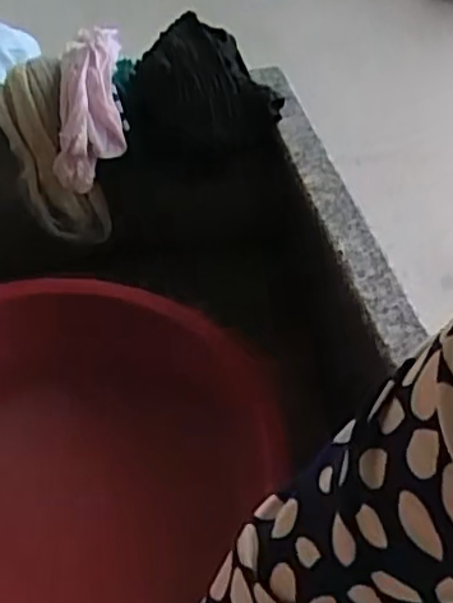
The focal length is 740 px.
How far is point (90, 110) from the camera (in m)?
0.647
